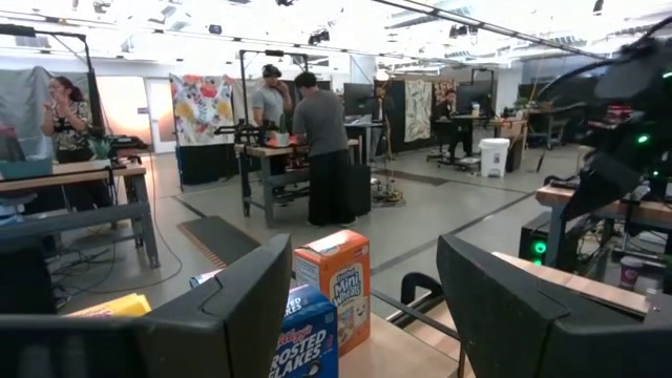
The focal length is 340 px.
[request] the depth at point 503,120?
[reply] about 5.64 m
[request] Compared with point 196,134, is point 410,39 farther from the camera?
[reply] yes
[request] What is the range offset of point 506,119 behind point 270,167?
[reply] about 2.13 m
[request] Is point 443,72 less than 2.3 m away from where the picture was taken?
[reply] no
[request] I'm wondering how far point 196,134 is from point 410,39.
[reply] about 3.58 m
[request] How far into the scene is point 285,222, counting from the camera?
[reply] about 3.69 m
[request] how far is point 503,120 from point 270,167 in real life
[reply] about 4.16 m
